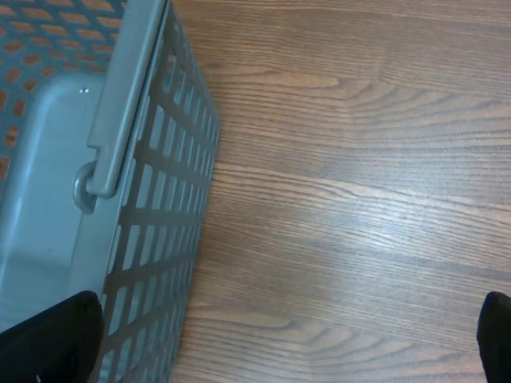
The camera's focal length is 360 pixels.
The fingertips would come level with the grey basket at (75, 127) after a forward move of 358 mm.
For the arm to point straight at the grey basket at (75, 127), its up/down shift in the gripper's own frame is 58 mm down.
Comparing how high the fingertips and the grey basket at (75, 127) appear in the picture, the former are lower.
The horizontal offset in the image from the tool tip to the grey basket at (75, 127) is 260 mm to the left.
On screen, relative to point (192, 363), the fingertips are higher.
